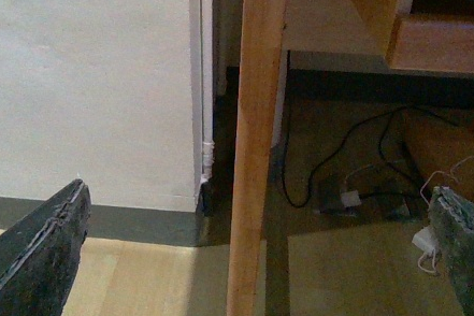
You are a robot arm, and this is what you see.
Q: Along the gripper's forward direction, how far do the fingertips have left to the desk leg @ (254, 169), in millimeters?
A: 308
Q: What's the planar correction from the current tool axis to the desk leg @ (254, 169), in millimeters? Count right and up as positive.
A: [29, -231]
